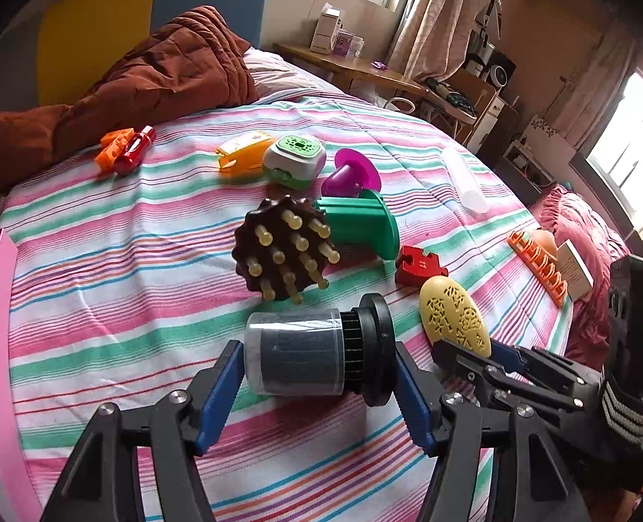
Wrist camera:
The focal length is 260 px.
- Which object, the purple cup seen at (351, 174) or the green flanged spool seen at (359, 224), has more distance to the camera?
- the purple cup
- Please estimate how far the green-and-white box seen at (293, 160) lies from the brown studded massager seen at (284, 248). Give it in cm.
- 10.2 cm
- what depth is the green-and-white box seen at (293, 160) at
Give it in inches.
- 8.3 in
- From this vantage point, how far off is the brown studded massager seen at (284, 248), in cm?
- 14.4 cm
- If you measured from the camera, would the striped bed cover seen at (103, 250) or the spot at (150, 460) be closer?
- the spot at (150, 460)
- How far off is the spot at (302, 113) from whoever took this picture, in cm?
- 35.7 cm
